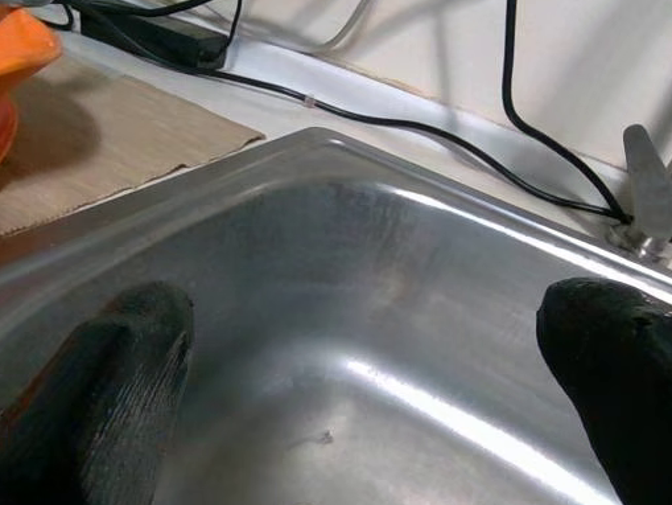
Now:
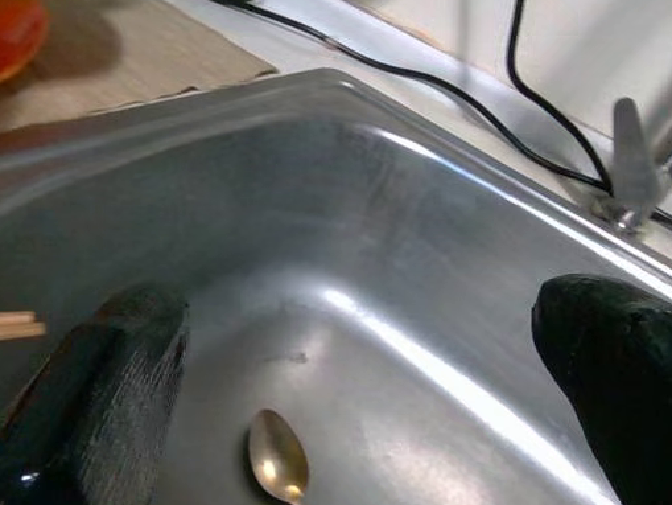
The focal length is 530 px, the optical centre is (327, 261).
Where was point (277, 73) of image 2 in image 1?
[265, 139]
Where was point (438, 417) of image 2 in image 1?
[483, 481]
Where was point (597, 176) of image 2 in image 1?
[605, 205]
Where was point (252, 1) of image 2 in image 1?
[223, 69]
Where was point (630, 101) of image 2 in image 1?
[640, 127]
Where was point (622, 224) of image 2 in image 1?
[643, 251]
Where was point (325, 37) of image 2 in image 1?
[303, 96]
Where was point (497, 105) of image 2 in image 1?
[489, 144]
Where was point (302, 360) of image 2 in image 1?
[328, 440]
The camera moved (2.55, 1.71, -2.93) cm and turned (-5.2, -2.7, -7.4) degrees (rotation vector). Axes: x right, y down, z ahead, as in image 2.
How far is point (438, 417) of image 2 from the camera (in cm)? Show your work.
In image 1: (483, 481)
Lens distortion: small
Without the rotation = (483, 481) rotated by (5.2, 2.7, 7.4) degrees = (478, 448)
Disparity in x = 478 − 438 = 40 px
Pixels from centre = 478 − 327 = 151 px
Depth = (focal length × move right − pixels from centre × move ahead) / disparity = (530 × 2.55 − 151 × (-2.93)) / 40 = (1351.5 − (-442.43)) / 40 = 1793.93 / 40 = 44.8 cm
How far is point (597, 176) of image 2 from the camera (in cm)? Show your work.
In image 1: (605, 205)
Lens distortion: small
Without the rotation = (605, 205) rotated by (5.2, 2.7, 7.4) degrees = (649, 193)
Disparity in x = 649 − 597 = 52 px
Pixels from centre = 649 − 327 = 322 px
Depth = (focal length × move right − pixels from centre × move ahead) / disparity = (530 × 2.55 − 322 × (-2.93)) / 52 = (1351.5 − (-943.46)) / 52 = 2294.96 / 52 = 44.1 cm
